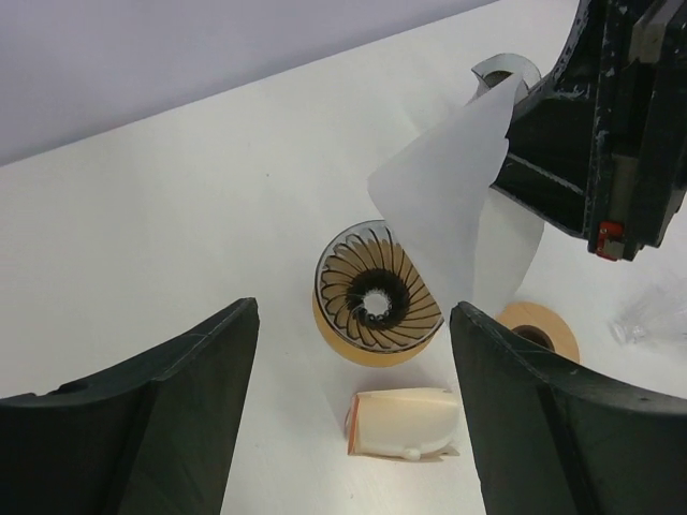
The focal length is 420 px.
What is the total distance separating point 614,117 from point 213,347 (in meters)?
0.138

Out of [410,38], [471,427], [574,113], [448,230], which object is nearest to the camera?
[471,427]

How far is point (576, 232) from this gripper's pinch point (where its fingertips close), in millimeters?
102

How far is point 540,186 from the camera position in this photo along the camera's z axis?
185 millimetres

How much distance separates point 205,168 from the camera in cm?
59.1

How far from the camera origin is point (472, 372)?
4.74 inches

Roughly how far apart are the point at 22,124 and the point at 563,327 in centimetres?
73.9

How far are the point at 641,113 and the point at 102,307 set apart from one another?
57.1cm

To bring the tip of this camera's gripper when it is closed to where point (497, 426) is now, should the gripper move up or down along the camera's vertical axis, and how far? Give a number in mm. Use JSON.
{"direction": "down", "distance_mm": 21}

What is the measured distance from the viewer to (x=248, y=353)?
14.2 cm

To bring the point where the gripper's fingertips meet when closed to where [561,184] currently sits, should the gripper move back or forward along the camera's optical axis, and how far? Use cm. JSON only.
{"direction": "forward", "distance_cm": 2.2}

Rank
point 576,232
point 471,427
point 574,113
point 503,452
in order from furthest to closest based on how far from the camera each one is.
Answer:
point 576,232, point 574,113, point 471,427, point 503,452

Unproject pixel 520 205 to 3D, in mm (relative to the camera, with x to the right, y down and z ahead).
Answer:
(80, -25, 195)

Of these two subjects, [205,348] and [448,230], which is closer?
[205,348]

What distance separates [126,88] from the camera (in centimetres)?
56.7

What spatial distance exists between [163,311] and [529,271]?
1.557ft

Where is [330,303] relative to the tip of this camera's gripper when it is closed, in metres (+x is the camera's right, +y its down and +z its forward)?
(-0.016, 0.017, 0.192)

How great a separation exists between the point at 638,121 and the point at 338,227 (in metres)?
0.450

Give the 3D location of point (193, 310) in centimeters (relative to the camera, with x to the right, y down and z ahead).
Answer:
(-19.4, 6.6, 52.4)

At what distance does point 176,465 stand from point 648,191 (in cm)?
15.0

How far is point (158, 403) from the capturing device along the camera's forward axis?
0.077m

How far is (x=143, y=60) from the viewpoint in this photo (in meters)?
0.542

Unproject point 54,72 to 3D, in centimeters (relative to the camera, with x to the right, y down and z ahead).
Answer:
(-35.9, -22.7, 50.5)

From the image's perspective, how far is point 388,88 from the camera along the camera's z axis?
0.647 m

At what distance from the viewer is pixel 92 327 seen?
1.682 feet

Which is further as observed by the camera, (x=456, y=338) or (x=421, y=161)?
(x=421, y=161)

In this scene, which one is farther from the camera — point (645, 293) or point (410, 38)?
point (410, 38)
